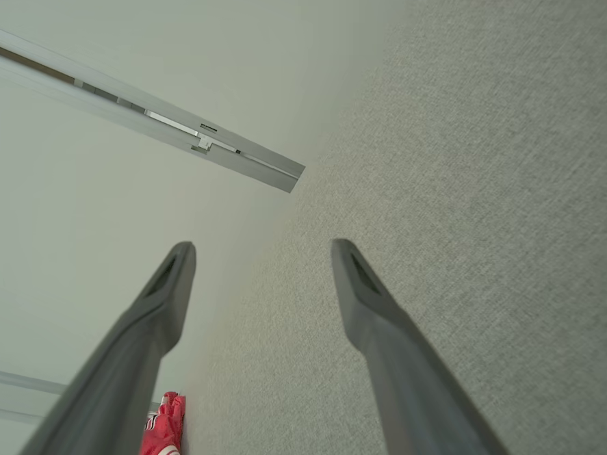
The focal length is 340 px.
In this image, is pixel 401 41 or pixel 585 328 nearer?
pixel 585 328

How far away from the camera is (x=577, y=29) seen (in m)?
0.184

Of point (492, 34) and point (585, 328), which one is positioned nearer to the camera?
point (585, 328)

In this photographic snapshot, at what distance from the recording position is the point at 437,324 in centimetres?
19.5

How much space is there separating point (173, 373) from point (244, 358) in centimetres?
85.0

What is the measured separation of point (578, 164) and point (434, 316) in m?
0.097

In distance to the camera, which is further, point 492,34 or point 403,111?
point 403,111

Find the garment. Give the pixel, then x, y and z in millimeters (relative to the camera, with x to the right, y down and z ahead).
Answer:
(162,430), at (-214, 311, 491)

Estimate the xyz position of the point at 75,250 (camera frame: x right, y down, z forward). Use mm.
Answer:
(-574, 58, 780)

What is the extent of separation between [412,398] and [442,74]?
255 mm

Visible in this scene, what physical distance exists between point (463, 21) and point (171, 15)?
51.4 cm

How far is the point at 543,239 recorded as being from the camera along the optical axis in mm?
166

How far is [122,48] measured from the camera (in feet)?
1.890

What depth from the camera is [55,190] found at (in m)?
0.686

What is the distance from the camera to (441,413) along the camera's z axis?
64 millimetres

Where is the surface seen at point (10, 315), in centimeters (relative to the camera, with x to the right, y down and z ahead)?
(-83.4, 25.6, 84.6)

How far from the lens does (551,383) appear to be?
0.147 metres

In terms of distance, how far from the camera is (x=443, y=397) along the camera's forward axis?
66mm
